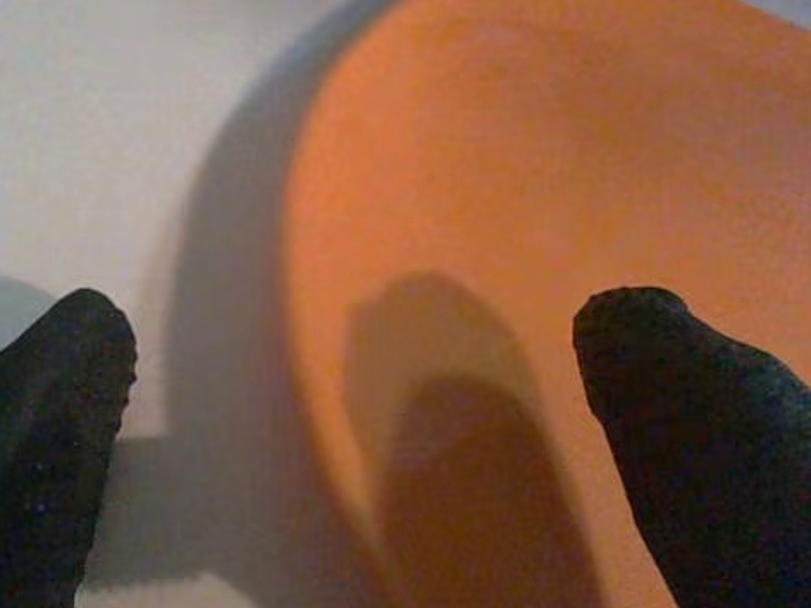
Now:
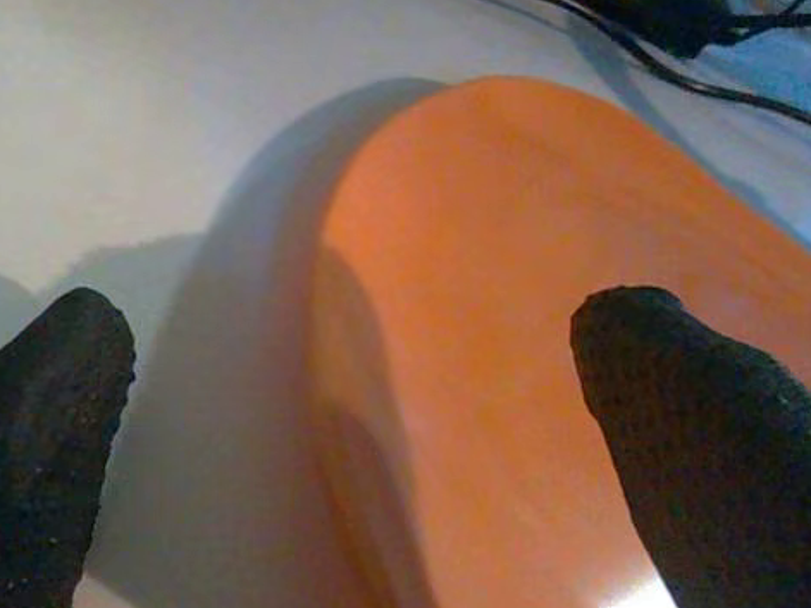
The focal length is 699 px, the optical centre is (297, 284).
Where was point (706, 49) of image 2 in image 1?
out of view
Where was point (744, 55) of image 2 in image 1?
out of view
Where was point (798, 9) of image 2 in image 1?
out of view
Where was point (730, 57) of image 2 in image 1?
out of view
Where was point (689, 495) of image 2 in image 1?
on the gripper
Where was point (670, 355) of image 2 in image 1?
on the gripper
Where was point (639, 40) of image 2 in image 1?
out of view
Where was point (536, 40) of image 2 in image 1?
out of view
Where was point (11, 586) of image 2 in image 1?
on the gripper
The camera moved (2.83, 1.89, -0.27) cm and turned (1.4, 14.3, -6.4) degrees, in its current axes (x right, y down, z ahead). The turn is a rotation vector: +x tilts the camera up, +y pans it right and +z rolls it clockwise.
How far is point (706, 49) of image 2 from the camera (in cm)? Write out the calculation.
In image 1: out of view, so can't triangulate
Depth by eye ~ 40.6 cm
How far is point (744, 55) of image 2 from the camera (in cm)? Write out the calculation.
In image 1: out of view, so can't triangulate
Depth by eye ~ 40.4 cm
